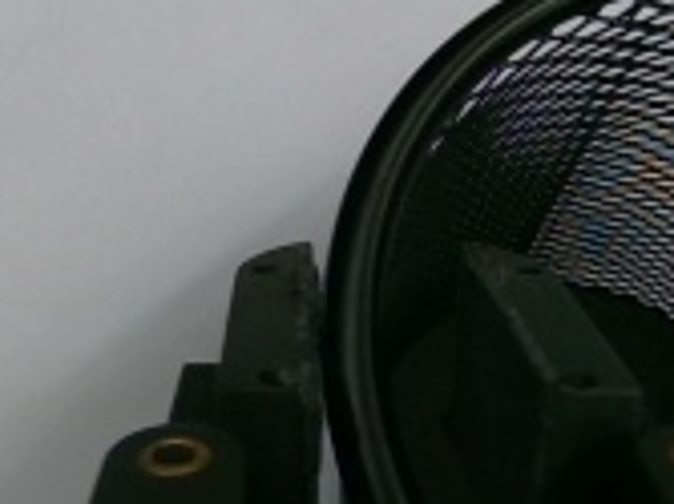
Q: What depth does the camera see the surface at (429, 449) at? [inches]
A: It's about 6.9 inches away.
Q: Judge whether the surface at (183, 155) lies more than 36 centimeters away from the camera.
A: No
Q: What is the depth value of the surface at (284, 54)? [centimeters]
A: Maybe 21.0 centimeters.
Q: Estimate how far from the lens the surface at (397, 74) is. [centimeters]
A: It's about 20.8 centimeters away.
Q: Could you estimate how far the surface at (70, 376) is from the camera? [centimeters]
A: That's 17.9 centimeters.
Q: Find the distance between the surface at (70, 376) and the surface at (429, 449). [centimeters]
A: The distance is about 7.5 centimeters.
